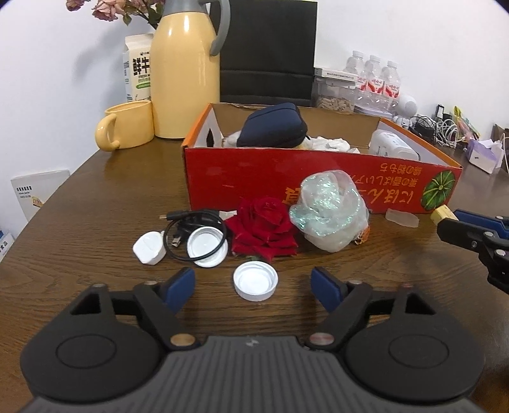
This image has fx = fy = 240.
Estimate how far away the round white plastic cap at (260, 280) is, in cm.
16.5
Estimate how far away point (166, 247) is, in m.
0.17
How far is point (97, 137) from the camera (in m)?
0.32
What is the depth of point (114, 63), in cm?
51.2
